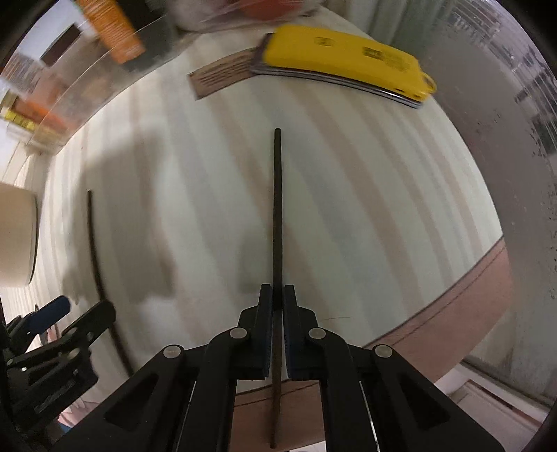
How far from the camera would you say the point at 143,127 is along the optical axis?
15.5 cm

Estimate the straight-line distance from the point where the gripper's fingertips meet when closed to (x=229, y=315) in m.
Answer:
0.041

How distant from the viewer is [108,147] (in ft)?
0.510

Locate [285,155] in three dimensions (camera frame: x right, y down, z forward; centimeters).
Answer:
(0.4, -5.9, 14.9)

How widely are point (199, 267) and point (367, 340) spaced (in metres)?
0.132

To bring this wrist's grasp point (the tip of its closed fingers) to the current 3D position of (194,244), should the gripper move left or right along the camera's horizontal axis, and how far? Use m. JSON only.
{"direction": "left", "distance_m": 0.061}

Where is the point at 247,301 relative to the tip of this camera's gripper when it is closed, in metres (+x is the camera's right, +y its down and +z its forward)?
(-0.023, 0.009, 0.010)

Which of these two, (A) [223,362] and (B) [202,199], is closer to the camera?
(A) [223,362]

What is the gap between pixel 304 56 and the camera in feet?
0.470

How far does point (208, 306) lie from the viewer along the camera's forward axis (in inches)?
5.51

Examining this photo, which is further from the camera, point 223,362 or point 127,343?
point 127,343

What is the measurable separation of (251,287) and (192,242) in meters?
0.053

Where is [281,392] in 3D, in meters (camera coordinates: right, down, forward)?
(0.001, 0.116, 0.127)

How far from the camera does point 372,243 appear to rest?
14.0 centimetres

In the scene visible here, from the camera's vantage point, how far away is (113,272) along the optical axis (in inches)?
5.66

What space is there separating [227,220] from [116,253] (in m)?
0.107

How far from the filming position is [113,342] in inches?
5.41

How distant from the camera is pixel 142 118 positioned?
0.513 feet

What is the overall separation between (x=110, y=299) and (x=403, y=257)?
0.812 feet

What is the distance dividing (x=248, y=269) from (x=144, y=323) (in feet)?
0.332

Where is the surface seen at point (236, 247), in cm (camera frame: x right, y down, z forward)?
(-2.9, 0.8, 14.3)

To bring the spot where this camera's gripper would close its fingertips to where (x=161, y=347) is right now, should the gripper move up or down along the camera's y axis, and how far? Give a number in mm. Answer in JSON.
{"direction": "down", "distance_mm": 53}

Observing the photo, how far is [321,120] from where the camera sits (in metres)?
0.152

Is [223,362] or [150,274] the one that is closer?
[223,362]

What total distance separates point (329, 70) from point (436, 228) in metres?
0.169
